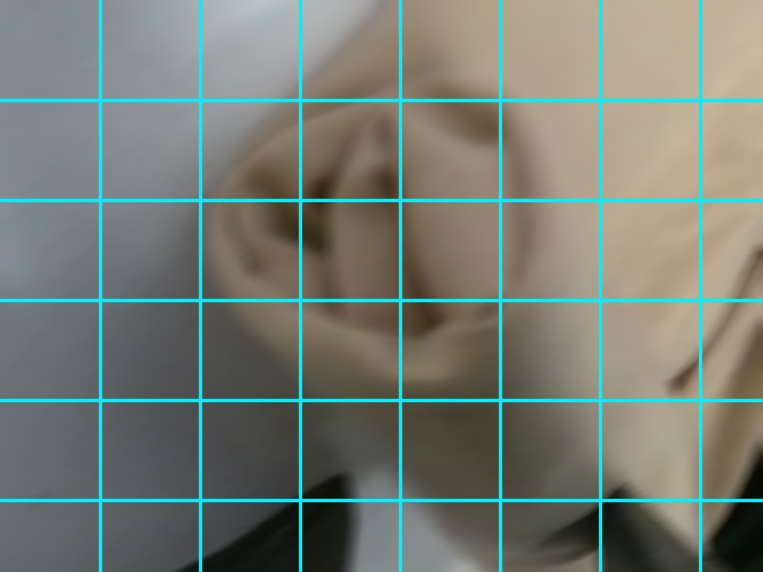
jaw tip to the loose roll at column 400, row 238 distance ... 2.1 inches
